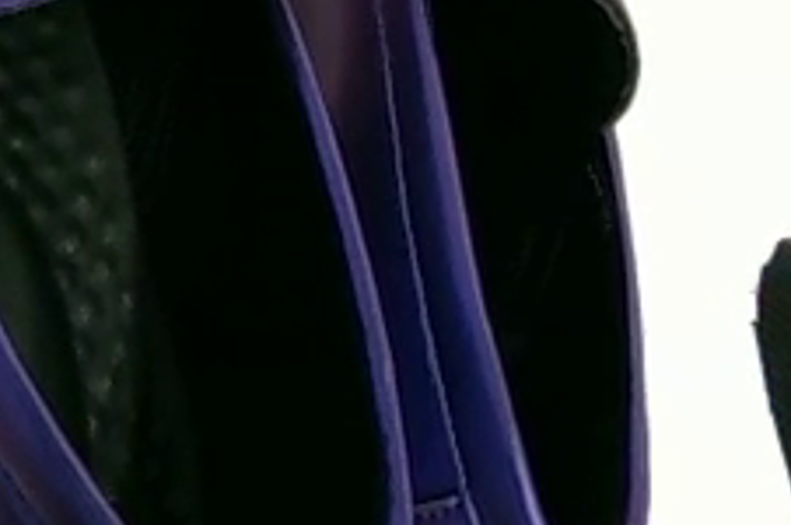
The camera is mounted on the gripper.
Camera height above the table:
0.24 metres
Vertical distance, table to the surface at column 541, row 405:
0.07 metres
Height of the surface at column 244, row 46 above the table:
0.07 metres
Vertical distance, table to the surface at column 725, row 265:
0.00 metres
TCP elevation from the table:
0.14 metres
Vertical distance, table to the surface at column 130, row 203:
0.04 metres
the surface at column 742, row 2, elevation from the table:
0.00 metres
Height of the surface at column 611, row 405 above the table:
0.09 metres
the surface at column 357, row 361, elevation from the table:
0.09 metres
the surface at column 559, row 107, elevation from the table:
0.07 metres
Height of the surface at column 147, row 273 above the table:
0.04 metres
